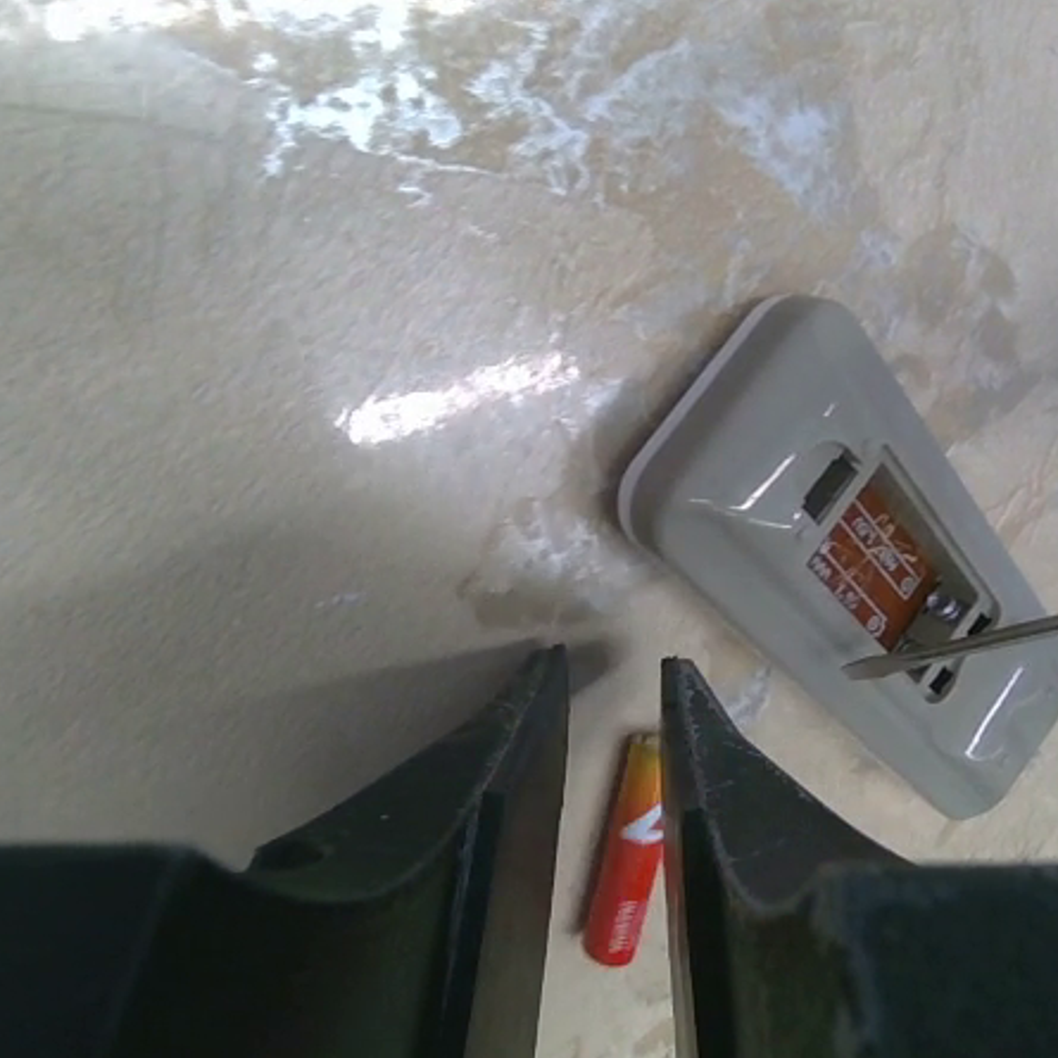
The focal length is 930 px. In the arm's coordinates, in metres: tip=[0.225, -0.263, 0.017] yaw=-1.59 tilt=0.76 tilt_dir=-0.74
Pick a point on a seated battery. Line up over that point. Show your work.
Seated battery: at (873, 569)
Where the gripper would land: (586, 657)
Offset right in the picture ≈ 0.046 m
Offset up in the picture ≈ 0.013 m
Picture right, in the arm's axes = (cos(yaw), sin(yaw)) = (cos(-1.59), sin(-1.59)) = (-0.019, -1.000)
Picture up, in the arm's axes = (-sin(yaw), cos(yaw)) = (1.000, -0.019)
Move = offset right · picture right + offset up · picture up = 0.046 · (-0.019, -1.000) + 0.013 · (1.000, -0.019) = (0.012, -0.046) m
New position = tip + move = (0.225, -0.263) + (0.012, -0.046) = (0.237, -0.309) m
Distance to move = √(0.012² + (-0.046)²) = 0.048 m
Already lined up (within 0.02 m)? 0.048 ≥ 0.02, so no
